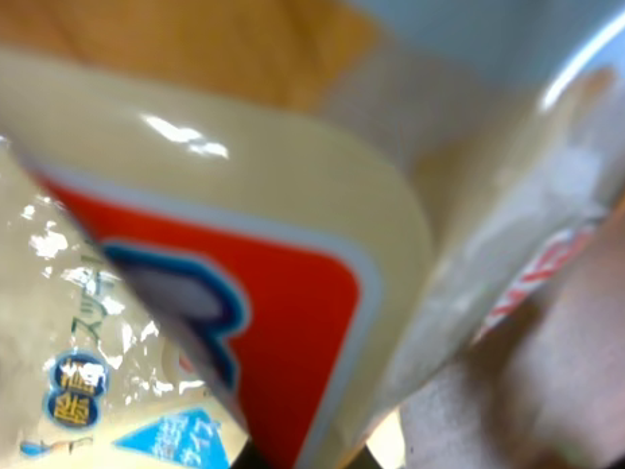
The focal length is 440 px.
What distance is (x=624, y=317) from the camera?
0.46m

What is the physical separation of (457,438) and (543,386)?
0.345ft

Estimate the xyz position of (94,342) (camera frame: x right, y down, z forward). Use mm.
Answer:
(-145, 72, 289)

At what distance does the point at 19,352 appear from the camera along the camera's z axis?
27.8cm

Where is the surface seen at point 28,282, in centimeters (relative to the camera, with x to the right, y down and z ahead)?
(-18.3, 3.1, 27.9)

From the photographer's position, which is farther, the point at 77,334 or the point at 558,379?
the point at 558,379

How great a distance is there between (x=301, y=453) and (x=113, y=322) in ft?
0.88

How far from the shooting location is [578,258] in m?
0.42

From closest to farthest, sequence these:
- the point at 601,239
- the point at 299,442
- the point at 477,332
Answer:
the point at 299,442 < the point at 477,332 < the point at 601,239

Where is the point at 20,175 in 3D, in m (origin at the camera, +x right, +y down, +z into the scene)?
(-0.184, -0.037, 0.273)

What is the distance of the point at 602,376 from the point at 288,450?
0.52m

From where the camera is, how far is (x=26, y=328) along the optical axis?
0.28m

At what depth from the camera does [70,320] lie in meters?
0.29

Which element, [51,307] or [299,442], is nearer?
[299,442]

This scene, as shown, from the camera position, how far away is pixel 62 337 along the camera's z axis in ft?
0.93

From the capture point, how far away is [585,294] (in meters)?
0.43

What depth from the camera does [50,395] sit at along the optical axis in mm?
282

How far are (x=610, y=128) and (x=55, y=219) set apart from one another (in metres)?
0.48

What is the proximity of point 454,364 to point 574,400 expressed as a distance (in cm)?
16.2

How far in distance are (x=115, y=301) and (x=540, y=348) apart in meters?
0.39

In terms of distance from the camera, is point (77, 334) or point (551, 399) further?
point (551, 399)

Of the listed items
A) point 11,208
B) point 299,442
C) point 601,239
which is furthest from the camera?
point 601,239

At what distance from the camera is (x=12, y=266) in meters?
0.28
